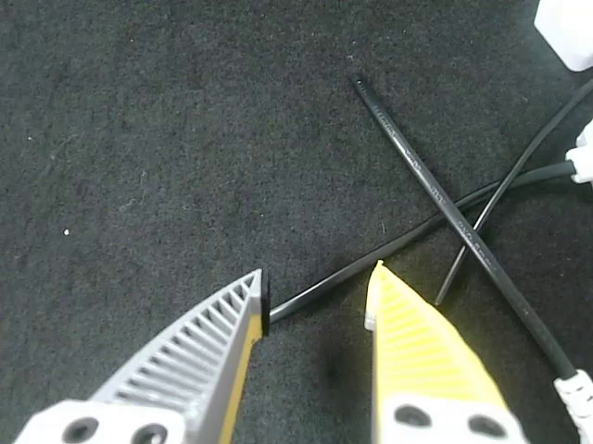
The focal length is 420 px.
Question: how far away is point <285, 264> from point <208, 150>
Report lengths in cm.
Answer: 5.7

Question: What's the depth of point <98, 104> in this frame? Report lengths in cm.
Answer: 18.7

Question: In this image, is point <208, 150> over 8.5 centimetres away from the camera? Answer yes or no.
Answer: yes

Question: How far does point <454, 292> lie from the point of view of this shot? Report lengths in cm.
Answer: 14.4

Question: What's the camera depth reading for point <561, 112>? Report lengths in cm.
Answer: 15.4

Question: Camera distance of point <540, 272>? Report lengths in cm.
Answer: 14.2

